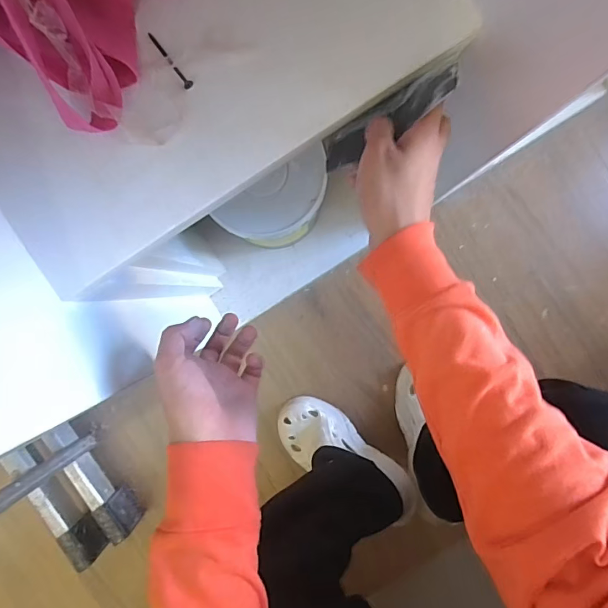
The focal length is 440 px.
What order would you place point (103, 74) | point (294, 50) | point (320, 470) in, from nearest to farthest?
point (103, 74), point (294, 50), point (320, 470)

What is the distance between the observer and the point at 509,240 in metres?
0.778

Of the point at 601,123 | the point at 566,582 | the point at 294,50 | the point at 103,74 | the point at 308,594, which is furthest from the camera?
the point at 601,123

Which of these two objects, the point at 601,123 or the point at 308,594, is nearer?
the point at 308,594

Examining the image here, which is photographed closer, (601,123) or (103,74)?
(103,74)

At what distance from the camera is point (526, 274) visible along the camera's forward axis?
78.4cm

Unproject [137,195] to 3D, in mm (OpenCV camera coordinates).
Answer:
(-121, -79, 317)

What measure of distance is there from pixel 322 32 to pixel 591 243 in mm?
673

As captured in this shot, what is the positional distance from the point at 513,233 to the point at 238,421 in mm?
665

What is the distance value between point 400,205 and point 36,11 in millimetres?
243

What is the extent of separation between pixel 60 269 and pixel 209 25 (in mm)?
207

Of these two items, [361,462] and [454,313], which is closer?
[454,313]

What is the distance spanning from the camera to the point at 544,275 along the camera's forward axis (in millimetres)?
776

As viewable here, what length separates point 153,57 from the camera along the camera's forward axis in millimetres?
311

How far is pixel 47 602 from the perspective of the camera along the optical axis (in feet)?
2.750

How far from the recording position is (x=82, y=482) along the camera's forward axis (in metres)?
0.716

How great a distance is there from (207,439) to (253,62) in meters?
0.270

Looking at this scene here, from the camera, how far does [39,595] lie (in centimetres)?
83.2

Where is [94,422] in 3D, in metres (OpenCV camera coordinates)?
(-0.387, 0.218, 0.804)

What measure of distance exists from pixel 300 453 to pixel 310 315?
0.796ft

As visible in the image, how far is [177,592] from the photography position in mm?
249

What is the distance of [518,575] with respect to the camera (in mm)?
252

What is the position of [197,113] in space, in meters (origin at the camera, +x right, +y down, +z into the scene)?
(-0.077, -0.139, 0.316)
